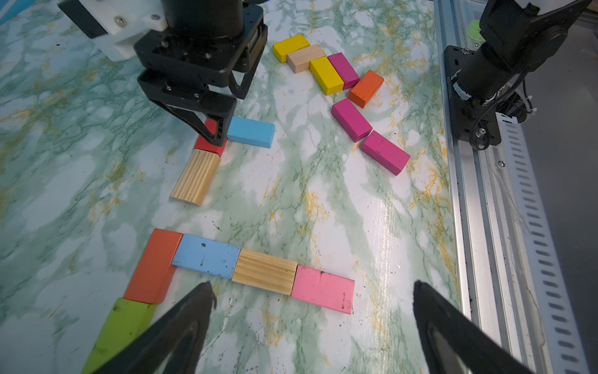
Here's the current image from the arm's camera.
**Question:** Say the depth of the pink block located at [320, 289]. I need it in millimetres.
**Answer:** 206

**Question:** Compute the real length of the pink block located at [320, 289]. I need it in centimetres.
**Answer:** 6

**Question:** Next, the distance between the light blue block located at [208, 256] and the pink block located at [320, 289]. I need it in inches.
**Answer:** 5

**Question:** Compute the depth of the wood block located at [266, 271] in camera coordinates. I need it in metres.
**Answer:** 0.21

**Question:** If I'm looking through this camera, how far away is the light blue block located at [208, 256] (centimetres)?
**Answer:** 21

